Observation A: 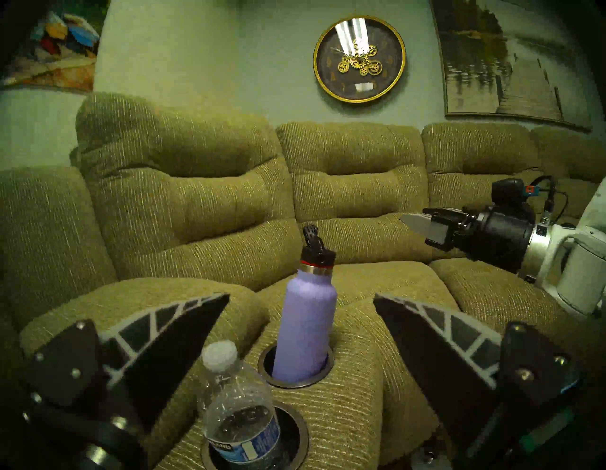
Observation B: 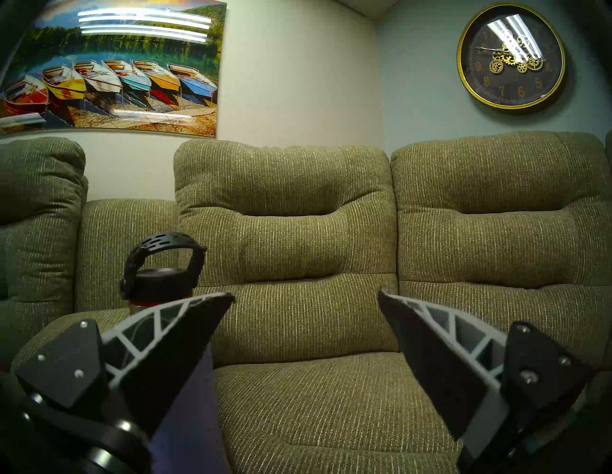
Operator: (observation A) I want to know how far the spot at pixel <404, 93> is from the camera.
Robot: 1358 mm from the camera.
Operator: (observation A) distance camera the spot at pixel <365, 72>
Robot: Close to 1364 mm.
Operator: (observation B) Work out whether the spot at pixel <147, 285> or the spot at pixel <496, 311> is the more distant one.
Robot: Looks like the spot at pixel <496, 311>.
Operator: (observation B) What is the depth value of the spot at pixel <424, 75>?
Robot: Maybe 1286 mm.
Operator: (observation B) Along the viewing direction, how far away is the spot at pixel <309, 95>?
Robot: It's 1312 mm away.
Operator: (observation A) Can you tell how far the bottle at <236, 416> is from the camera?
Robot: About 135 mm.
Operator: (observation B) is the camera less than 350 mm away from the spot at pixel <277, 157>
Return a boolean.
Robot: False
